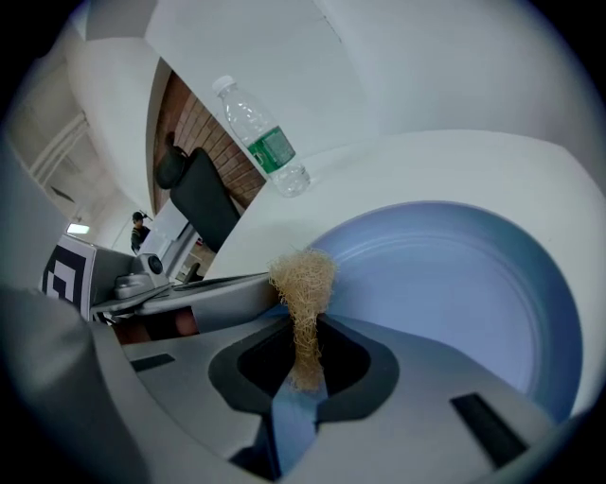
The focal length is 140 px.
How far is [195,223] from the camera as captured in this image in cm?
69.2

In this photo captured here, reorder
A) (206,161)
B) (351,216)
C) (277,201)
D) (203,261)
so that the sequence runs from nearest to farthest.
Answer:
1. (351,216)
2. (277,201)
3. (206,161)
4. (203,261)

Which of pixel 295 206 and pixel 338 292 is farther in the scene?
pixel 295 206

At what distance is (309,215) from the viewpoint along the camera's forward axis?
21.3cm

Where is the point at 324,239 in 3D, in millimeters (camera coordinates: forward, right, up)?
(123, 16, 2)

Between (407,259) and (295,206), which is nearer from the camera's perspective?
(407,259)

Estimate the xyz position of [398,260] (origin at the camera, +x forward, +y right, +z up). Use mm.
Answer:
(106, 76, -15)

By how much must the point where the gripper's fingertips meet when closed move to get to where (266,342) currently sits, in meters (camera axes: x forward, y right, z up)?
(-0.044, -0.013, 0.002)

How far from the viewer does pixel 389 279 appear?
10.5 cm

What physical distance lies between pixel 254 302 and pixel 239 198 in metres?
1.078

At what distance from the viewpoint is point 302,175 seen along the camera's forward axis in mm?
241

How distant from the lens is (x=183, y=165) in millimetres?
460

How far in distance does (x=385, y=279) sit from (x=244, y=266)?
205mm

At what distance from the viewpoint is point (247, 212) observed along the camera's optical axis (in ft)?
1.130

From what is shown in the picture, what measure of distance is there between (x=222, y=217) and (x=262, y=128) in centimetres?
50.0

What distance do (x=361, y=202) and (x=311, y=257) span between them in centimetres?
11.4

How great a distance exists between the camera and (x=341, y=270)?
12.3 cm

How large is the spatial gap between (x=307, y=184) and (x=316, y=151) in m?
0.163

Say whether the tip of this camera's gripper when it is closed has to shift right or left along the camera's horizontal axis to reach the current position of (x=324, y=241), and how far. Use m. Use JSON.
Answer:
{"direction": "right", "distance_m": 0.023}

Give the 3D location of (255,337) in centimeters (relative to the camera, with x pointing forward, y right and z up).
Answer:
(6.4, -2.6, -4.9)

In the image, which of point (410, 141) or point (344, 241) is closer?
point (344, 241)

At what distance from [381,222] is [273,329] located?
11.1 centimetres

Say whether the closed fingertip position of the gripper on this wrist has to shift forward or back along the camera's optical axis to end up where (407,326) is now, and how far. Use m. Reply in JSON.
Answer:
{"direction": "back", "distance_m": 0.025}

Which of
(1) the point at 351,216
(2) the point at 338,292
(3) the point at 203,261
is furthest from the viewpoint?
(3) the point at 203,261

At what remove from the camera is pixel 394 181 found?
0.162 m

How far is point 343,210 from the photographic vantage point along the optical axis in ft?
0.596

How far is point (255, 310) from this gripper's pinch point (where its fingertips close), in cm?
3.6
